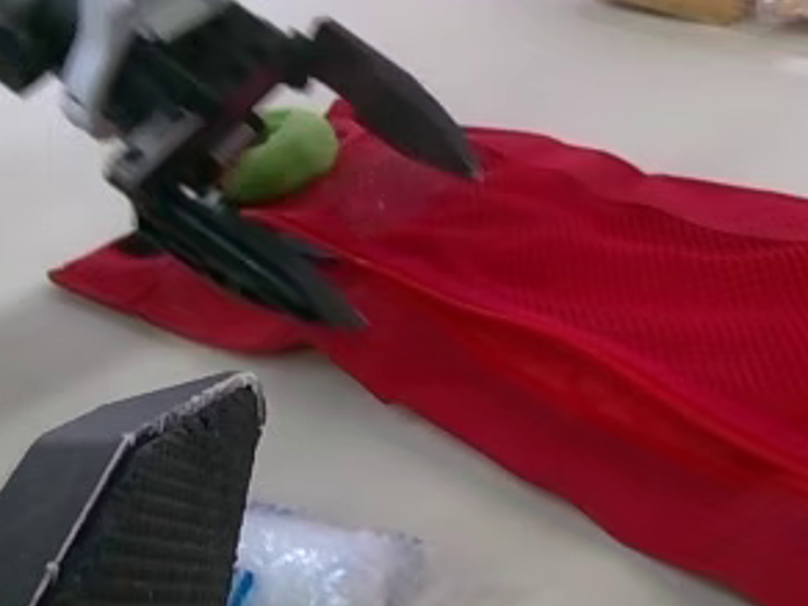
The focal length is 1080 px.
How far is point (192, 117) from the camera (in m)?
0.332
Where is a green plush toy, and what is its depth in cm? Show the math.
Location: (300, 148)
Edge pixels: (261, 204), (314, 110)
Apparent span = √((314 − 261)² + (204 − 110)²) = 108 px
Physical span ≈ 4.7 cm
Distance from the camera = focal length × physical span ÷ apparent span = 1080 × 4.7 ÷ 108 = 47.0 cm
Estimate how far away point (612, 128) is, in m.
0.517
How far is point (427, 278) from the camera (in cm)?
40.1
